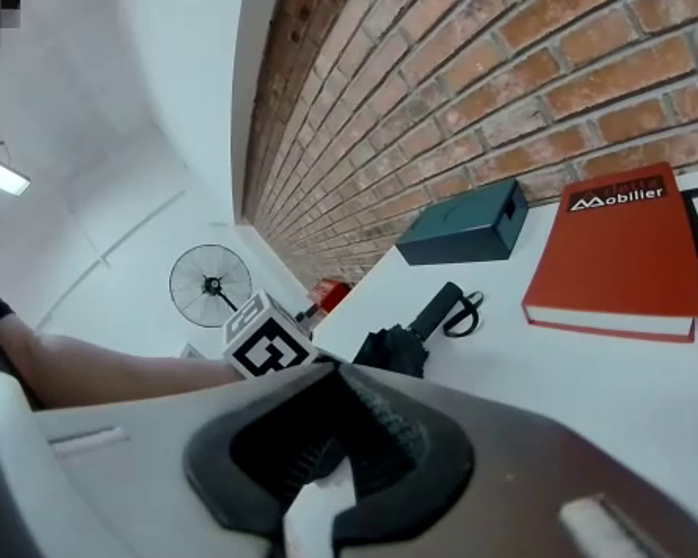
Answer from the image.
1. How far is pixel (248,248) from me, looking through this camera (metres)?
2.612 metres.
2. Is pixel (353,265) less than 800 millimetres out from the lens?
No.
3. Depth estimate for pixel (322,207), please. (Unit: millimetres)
1004 millimetres.
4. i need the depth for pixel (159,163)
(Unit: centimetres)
209.6 centimetres.
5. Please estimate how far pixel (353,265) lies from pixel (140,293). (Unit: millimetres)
2571 millimetres.
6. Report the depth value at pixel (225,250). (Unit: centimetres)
209.3 centimetres.
